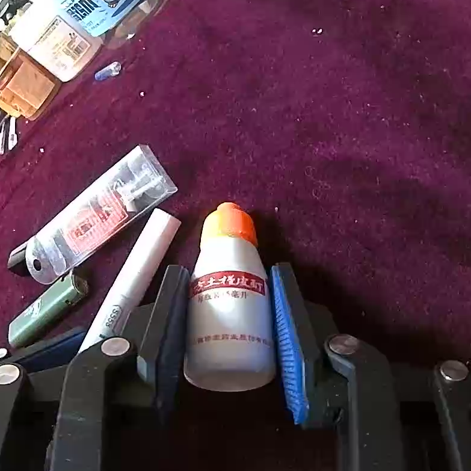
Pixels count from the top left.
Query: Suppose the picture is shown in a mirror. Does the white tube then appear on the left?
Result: no
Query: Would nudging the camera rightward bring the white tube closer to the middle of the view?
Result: no
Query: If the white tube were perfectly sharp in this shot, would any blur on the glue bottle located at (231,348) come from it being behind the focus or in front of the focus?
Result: in front of the focus
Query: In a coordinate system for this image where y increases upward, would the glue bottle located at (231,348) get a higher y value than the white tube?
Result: no
